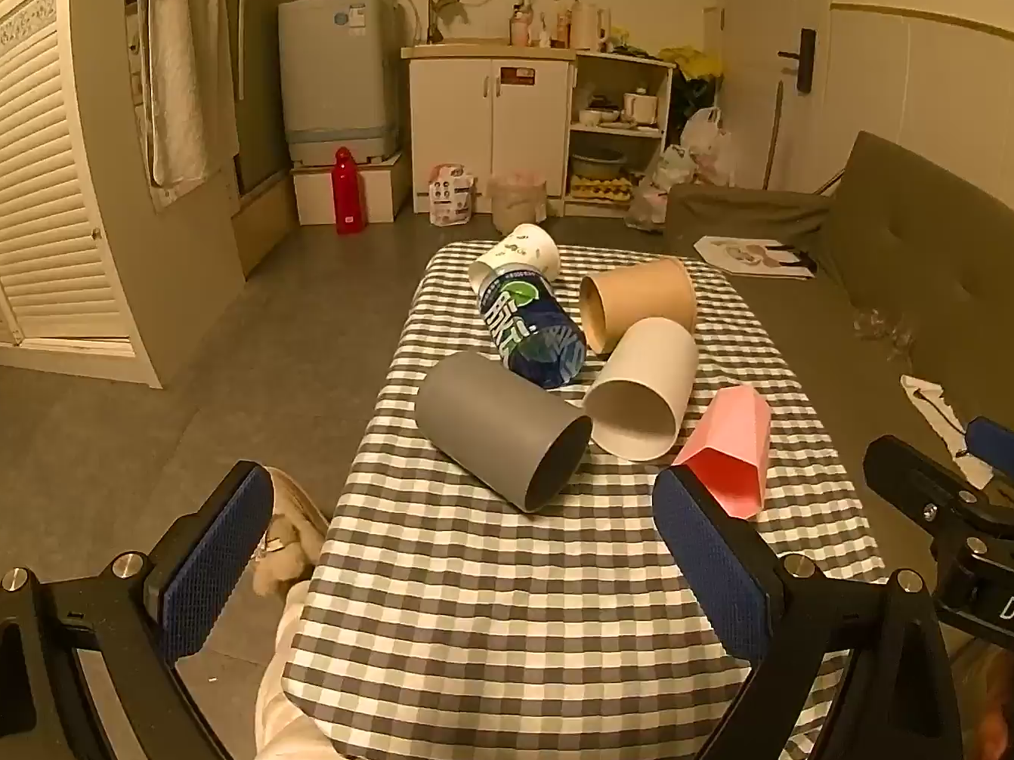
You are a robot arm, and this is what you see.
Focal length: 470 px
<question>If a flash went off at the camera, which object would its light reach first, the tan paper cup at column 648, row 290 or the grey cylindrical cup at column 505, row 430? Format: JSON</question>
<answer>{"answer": "the grey cylindrical cup"}</answer>
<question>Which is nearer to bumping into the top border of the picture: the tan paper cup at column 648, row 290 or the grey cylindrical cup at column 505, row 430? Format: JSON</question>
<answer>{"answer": "the tan paper cup"}</answer>
